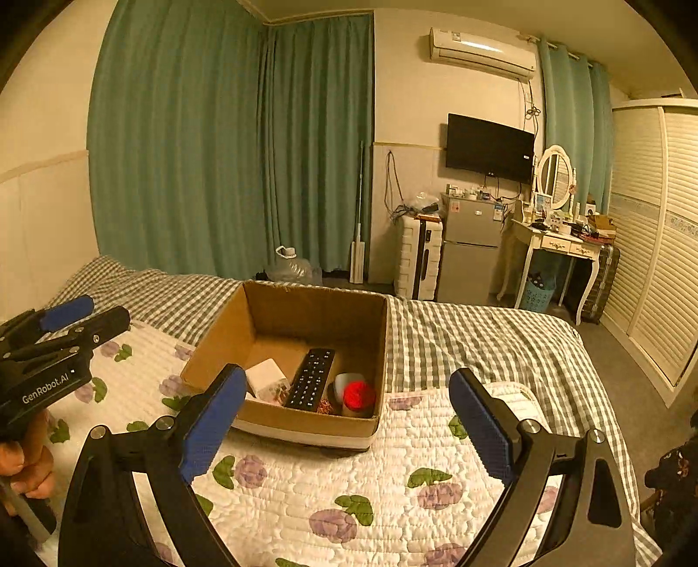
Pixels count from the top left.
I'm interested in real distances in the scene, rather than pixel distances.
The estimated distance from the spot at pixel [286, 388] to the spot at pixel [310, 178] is two hundred five centimetres.
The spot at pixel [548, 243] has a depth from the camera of one hundred forty-five centimetres.
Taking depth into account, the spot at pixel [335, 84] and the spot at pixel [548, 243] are two hundred one centimetres apart.
